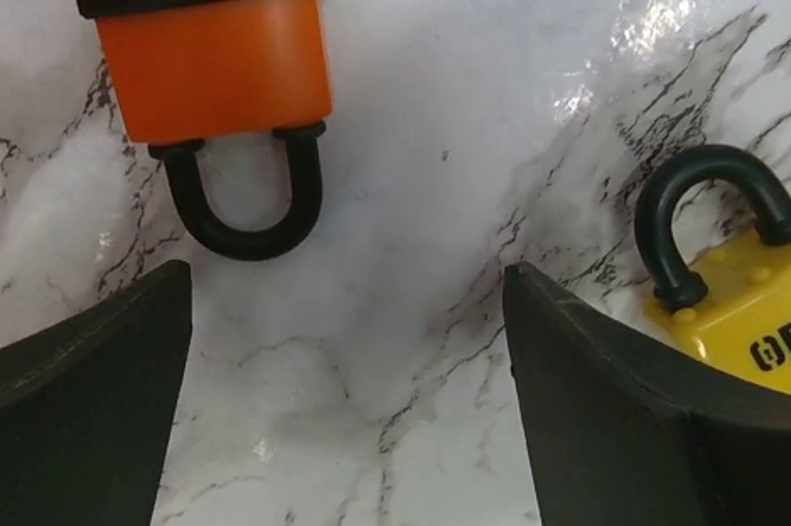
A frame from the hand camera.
(1) In top-left-origin pixel coordinates, would checking whether the y of the yellow padlock is below the y of the black shackle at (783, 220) numerically return true? Format: JSON
Solution: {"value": "no"}
(2) Which direction, right or left, do you sweep the black shackle to get it farther from the gripper, as the camera sees it? Format: JSON
Solution: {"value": "right"}
(3) From the camera's view, to sweep the black shackle away from the gripper, do you sweep to the right? Format: JSON
Solution: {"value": "yes"}
